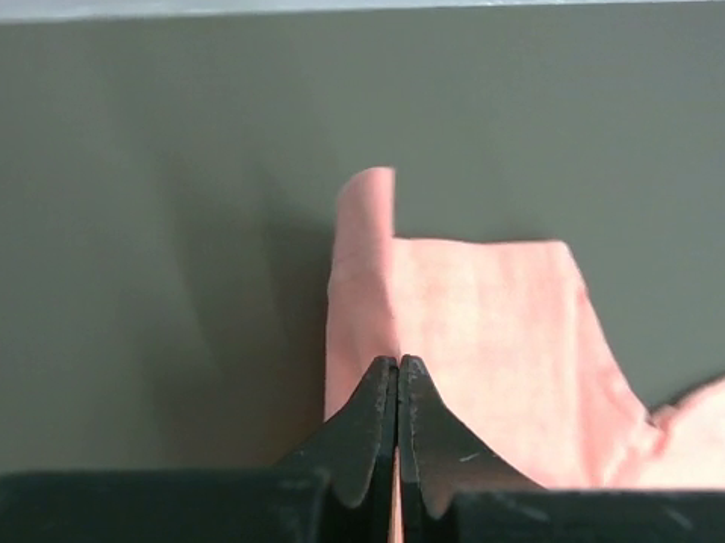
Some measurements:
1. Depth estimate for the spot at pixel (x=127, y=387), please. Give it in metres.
The camera is 0.171 m from the spot at pixel (x=127, y=387).
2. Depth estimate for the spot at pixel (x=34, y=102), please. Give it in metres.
I'd say 0.183 m.
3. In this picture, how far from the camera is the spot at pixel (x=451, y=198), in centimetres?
About 24.8 cm.
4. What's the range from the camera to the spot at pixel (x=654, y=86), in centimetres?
Its depth is about 34.9 cm.
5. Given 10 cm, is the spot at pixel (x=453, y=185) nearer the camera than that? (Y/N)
N
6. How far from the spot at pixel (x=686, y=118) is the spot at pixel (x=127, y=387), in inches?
The distance is about 13.8 in.
